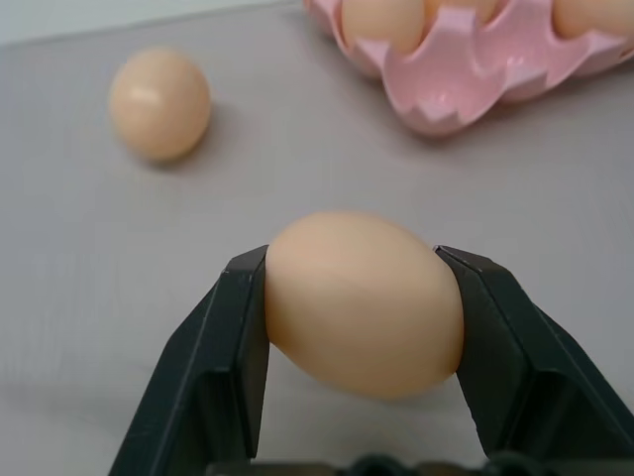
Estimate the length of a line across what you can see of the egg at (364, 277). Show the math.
True size ~ 4.0 cm
Edges: (364, 213), (364, 395)
Apparent size = 395 - 213 = 182 px
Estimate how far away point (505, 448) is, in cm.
6.7
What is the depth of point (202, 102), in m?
0.16
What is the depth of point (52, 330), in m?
0.13
